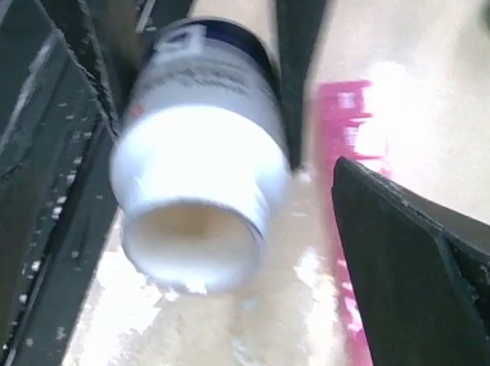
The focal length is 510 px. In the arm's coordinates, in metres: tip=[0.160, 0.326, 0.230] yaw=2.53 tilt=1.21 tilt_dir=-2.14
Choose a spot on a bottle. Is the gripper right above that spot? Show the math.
Bottle: at (199, 167)
Where the gripper would land: (184, 171)
Offset right in the image ≈ 0.006 m
Offset up in the image ≈ -0.004 m
Image right, in the arm's axes = (cos(yaw), sin(yaw)) = (cos(2.53), sin(2.53)) = (-0.819, 0.574)
Image up, in the arm's axes = (-sin(yaw), cos(yaw)) = (-0.574, -0.819)
Move = offset right · image right + offset up · image up = 0.006 · (-0.819, 0.574) + (-0.004) · (-0.574, -0.819) = (-0.003, 0.007) m
Target = tip + move = (0.160, 0.326) + (-0.003, 0.007) = (0.157, 0.333) m
Length of the move = √((-0.003)² + 0.007²) = 0.008 m
Lined up (within 0.02 m)? 0.008 < 0.02, so yes
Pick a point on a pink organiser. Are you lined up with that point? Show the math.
Pink organiser: at (349, 131)
Where the gripper would land: (184, 171)
Offset right in the image ≈ 0.093 m
Offset up in the image ≈ 0.068 m
Image right, in the arm's axes = (cos(yaw), sin(yaw)) = (cos(2.53), sin(2.53)) = (-0.819, 0.574)
Image up, in the arm's axes = (-sin(yaw), cos(yaw)) = (-0.574, -0.819)
Move = offset right · image right + offset up · image up = 0.093 · (-0.819, 0.574) + 0.068 · (-0.574, -0.819) = (-0.115, -0.002) m
Target = tip + move = (0.160, 0.326) + (-0.115, -0.002) = (0.045, 0.324) m
Length of the move = √((-0.115)² + (-0.002)²) = 0.115 m
Lined up (within 0.02 m)? 0.115 ≥ 0.02, so no
